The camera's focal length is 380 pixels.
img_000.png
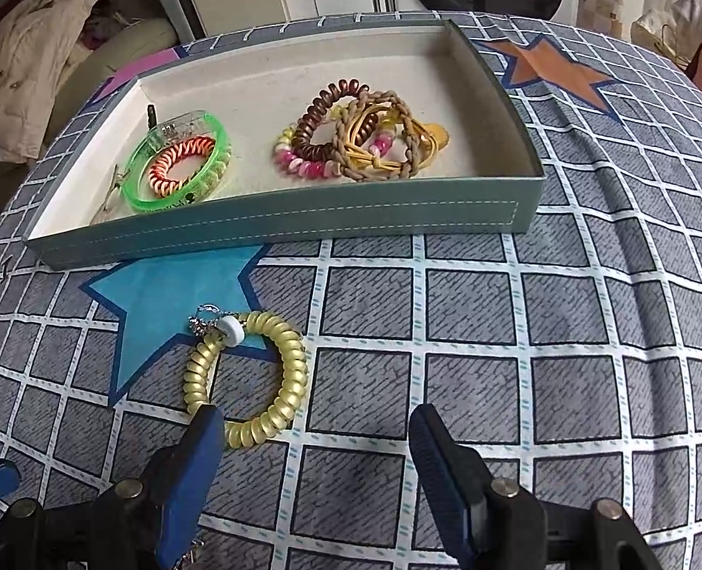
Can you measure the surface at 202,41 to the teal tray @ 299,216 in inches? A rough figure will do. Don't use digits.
Sixteen inches

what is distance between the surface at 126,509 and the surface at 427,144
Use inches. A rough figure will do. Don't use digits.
Eight inches

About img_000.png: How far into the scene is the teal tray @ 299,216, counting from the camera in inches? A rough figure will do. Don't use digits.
Seven inches

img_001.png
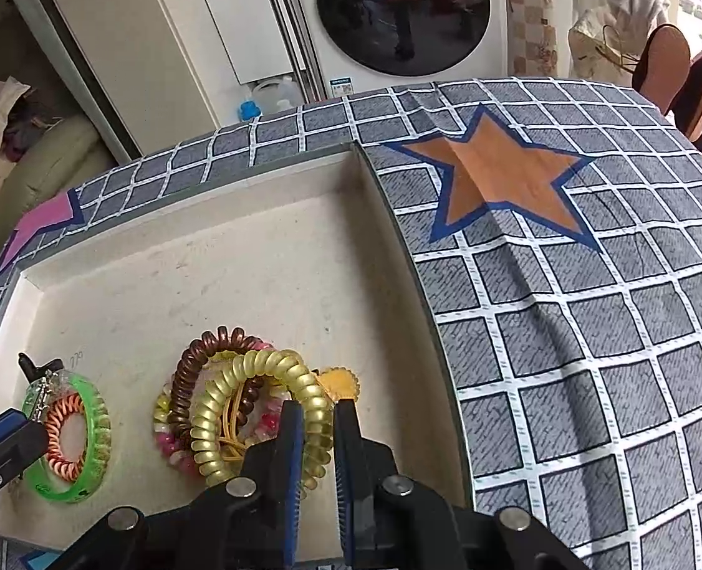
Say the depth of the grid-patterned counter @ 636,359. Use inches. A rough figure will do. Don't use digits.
Six inches

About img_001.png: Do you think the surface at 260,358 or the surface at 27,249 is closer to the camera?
The surface at 260,358

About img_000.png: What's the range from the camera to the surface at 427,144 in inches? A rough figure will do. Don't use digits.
Eight inches

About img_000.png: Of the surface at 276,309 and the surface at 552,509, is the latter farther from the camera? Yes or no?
No

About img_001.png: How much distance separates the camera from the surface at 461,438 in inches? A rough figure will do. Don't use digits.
Four inches

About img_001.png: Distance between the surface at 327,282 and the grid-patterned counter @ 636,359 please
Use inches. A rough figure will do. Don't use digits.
Seven inches

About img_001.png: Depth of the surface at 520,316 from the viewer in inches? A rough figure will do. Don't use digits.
Seven inches

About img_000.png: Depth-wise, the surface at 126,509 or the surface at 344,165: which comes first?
The surface at 126,509

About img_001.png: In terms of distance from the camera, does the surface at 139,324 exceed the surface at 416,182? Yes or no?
No

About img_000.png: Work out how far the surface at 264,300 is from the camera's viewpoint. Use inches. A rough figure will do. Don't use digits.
Seven inches

